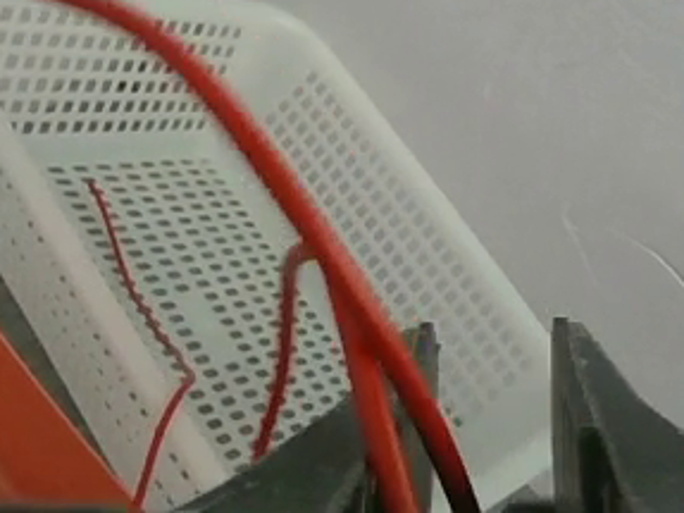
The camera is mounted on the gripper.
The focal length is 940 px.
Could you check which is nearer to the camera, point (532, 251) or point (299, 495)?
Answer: point (299, 495)
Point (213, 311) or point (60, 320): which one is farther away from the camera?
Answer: point (213, 311)
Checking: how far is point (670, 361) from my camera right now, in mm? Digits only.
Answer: 590
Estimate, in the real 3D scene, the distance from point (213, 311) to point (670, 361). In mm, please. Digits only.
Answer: 291
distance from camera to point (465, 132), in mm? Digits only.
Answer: 610
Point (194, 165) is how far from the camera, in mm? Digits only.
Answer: 644
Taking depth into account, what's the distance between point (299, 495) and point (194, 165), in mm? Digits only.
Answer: 573
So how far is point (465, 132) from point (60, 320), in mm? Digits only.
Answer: 285
